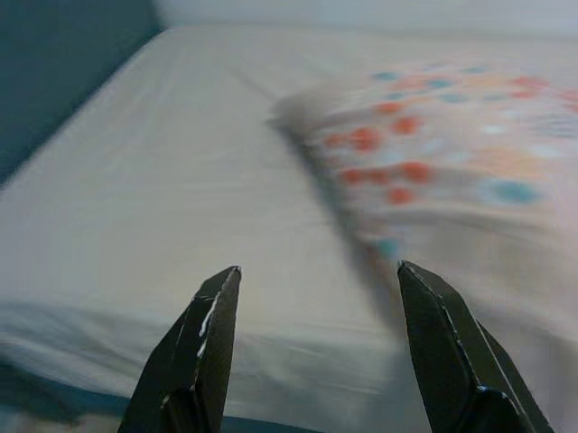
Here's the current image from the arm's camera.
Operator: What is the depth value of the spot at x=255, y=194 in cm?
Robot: 50.1
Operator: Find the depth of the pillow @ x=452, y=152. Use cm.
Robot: 35.0
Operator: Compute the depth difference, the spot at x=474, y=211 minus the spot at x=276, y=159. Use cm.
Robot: -25.3
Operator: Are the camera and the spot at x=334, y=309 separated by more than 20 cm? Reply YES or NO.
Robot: YES
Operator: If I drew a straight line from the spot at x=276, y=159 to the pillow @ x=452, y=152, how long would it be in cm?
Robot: 27.2
